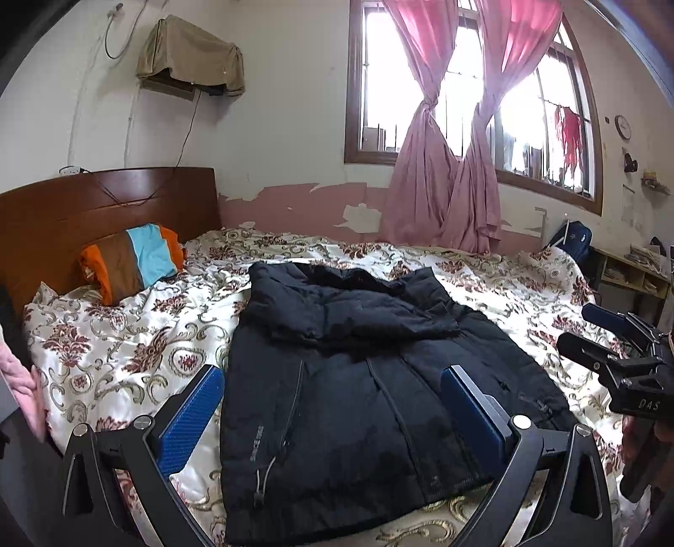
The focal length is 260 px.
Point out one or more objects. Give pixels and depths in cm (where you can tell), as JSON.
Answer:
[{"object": "large black padded jacket", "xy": [362, 379], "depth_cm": 34.9}, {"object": "wooden headboard", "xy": [105, 202]}, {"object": "white floral quilt", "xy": [127, 345], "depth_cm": 48.3}]

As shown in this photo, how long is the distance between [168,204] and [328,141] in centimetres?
95.5

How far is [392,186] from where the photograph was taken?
1.294 metres

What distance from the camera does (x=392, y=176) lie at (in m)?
1.279

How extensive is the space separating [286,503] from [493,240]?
1.505 m

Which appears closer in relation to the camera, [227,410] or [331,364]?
[227,410]

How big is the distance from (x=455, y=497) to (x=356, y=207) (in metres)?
1.415

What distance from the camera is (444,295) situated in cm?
57.1

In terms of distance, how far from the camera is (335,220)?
146.8 centimetres

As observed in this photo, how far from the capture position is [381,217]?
4.580ft

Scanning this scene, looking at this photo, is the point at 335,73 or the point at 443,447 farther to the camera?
the point at 335,73

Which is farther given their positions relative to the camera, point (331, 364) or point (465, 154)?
point (465, 154)

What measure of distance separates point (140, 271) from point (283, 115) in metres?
1.210

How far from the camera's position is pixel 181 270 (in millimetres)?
1005

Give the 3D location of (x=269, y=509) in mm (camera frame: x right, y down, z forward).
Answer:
(-55, 194, 167)

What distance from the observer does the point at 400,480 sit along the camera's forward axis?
0.204 metres

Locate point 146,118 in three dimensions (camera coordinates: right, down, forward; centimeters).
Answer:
(-98.3, -92.9, 87.3)

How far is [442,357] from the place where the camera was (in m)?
0.370
